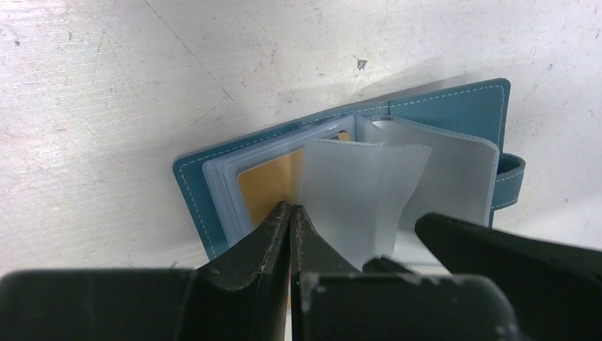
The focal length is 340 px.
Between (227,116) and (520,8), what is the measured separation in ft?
0.532

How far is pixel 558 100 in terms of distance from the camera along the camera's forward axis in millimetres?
217

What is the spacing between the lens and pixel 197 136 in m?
0.139

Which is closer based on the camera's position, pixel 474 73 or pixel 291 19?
pixel 291 19

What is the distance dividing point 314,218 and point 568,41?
186 millimetres

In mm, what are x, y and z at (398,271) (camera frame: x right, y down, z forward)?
(36, 38, 125)

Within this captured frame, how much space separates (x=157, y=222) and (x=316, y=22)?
11.0 centimetres

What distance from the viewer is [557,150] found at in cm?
23.8

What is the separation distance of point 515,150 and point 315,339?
9.44 inches

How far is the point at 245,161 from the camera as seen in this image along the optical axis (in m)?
0.140

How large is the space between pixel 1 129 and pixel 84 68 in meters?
0.035

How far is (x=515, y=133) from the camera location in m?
0.213

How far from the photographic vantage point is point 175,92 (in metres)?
0.130

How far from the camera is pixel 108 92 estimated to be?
12.1 centimetres

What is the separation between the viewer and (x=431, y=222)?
14.3 cm

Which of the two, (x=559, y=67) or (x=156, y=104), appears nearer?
(x=156, y=104)

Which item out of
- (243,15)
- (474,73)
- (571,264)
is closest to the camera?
(571,264)

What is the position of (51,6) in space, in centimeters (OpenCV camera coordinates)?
(-7.9, -5.2, 10.6)

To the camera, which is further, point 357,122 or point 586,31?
point 586,31

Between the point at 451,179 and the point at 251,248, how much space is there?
9.9 cm

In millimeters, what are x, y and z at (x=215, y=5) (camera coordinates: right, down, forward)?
(-31, -60, 123)

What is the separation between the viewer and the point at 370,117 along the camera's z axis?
0.155 meters

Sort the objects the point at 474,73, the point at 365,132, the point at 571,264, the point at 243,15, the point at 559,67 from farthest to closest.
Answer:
the point at 559,67 → the point at 474,73 → the point at 365,132 → the point at 243,15 → the point at 571,264
